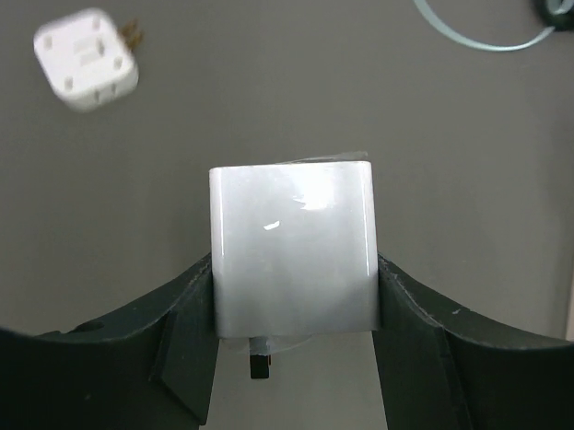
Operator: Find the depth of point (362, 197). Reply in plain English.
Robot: It's roughly 11.9cm from the lens.
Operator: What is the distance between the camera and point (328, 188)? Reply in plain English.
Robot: The depth is 11.8cm.
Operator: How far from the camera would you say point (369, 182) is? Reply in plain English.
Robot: Close to 12.1cm.
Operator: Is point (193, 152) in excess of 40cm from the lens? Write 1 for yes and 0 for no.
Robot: 0
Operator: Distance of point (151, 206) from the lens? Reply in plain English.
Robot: About 24.2cm from the camera.
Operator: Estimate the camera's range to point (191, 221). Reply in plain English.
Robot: Maybe 24.0cm.
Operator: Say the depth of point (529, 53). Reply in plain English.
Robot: About 29.3cm from the camera.
